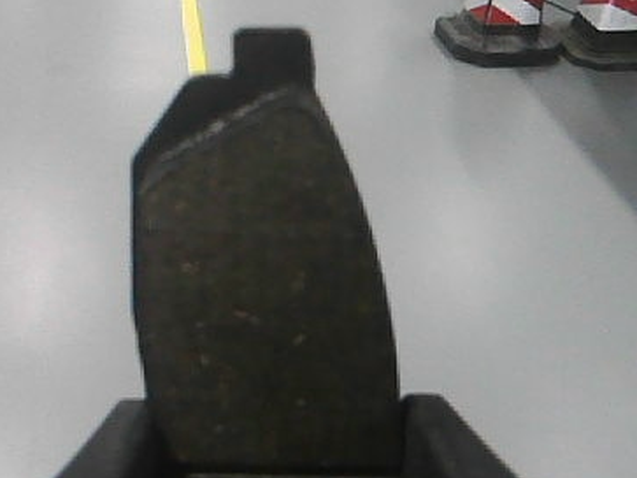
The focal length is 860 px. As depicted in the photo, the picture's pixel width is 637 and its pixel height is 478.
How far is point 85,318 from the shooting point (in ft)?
5.33

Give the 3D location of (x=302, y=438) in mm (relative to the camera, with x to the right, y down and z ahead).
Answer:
(-2, 29, 124)

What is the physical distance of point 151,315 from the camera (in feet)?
0.39

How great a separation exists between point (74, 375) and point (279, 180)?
1.47 metres

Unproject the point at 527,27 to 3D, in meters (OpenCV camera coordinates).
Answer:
(0.667, -0.679, 2.819)

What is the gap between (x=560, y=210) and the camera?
82.57 inches

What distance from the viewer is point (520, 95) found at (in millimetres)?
2624

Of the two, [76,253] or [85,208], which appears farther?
[85,208]

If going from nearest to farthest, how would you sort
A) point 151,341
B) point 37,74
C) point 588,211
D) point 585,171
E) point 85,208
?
point 151,341
point 85,208
point 588,211
point 585,171
point 37,74

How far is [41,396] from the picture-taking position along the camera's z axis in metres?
1.46

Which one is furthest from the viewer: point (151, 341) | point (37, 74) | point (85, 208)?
point (37, 74)

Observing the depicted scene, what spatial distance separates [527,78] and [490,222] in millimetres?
875

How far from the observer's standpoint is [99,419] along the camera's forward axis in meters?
1.42

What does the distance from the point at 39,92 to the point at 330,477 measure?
96.72 inches

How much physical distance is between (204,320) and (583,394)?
61.59 inches

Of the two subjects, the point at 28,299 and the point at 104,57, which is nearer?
the point at 28,299

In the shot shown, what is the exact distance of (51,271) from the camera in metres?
1.74

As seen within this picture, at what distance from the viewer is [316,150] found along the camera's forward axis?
118 millimetres

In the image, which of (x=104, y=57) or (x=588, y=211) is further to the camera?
(x=104, y=57)

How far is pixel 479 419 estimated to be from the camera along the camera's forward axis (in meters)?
1.51

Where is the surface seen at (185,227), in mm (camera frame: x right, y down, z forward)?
(-18, -2, 118)

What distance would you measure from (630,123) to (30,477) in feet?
6.29

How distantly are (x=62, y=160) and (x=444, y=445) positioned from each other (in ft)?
6.91
